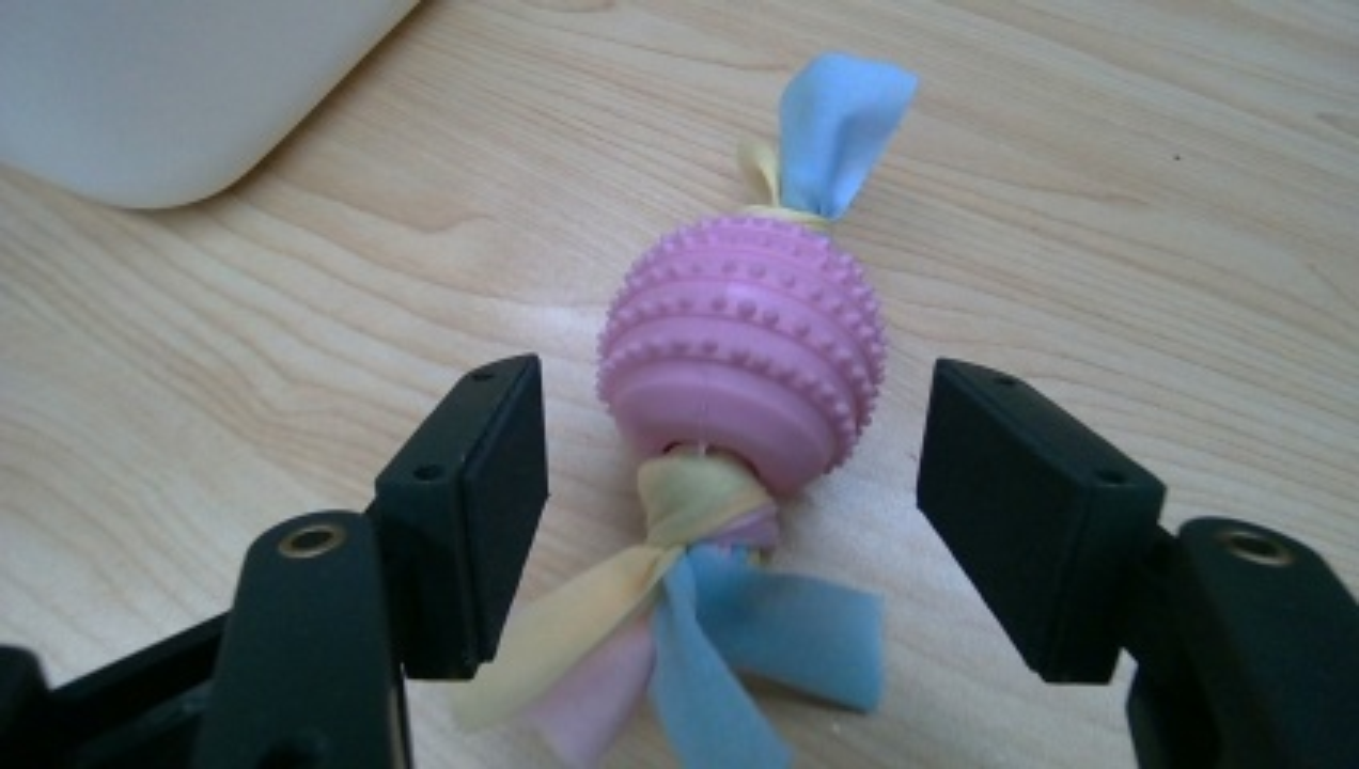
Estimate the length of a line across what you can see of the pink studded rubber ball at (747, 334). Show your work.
True size ≈ 4.0 cm
Opposite edges: (715, 447), (780, 223)
Size in the image = √((780 - 715)² + (447 - 223)²) = 233 px
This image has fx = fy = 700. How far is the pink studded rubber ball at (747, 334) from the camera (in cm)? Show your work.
Distance from the camera = focal length × true size / size in the image = 700 × 4.0 / 233 = 12.0 cm
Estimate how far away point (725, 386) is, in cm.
11.8
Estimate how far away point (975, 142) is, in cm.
21.0
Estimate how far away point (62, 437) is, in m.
0.168
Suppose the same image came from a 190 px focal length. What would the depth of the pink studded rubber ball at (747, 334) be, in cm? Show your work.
Distance from the camera = focal length × true size / size in the image = 190 × 4.0 / 233 = 3.3 cm
